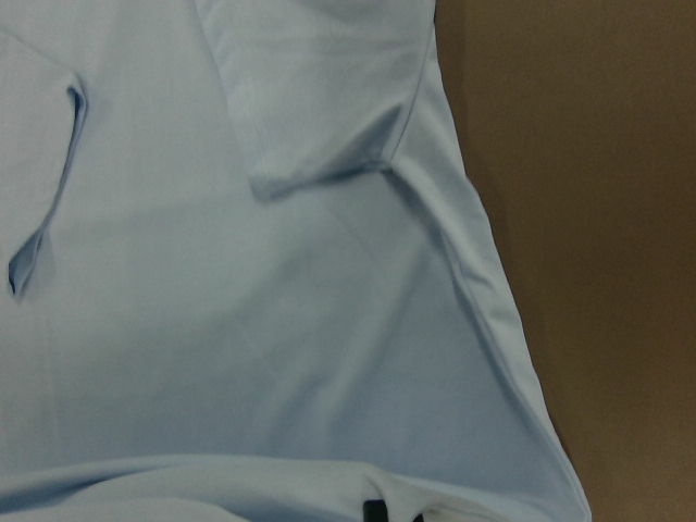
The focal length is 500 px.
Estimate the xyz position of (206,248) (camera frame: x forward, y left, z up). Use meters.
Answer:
(0.335, 0.095, 0.007)

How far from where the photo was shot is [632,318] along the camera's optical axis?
9.79 inches

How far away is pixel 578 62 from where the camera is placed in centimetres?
25.7

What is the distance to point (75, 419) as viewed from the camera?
0.365 meters

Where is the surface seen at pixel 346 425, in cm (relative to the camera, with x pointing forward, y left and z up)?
(30.0, 0.2, -9.9)

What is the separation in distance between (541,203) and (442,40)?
0.107m

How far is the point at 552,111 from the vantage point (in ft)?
0.858

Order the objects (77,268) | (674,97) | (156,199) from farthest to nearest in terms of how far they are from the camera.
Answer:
(77,268)
(156,199)
(674,97)

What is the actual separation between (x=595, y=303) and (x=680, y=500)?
101 millimetres

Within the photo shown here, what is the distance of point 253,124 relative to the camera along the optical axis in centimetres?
32.2

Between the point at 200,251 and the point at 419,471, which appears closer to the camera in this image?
the point at 419,471

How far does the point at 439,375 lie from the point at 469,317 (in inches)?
1.46

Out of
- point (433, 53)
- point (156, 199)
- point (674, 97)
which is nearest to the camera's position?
point (674, 97)

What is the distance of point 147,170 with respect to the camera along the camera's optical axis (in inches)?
13.92

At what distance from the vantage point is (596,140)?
0.835ft

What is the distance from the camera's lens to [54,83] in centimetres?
38.4

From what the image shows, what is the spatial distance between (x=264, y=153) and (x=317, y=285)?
91 millimetres

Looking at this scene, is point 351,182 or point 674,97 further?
point 351,182

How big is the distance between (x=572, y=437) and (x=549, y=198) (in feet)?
0.407

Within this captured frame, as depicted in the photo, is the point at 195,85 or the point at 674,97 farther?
the point at 195,85

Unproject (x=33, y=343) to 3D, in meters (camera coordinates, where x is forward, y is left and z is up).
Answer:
(0.385, 0.243, -0.064)

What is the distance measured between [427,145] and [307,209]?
0.082m

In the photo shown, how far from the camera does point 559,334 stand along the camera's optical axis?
0.260 meters
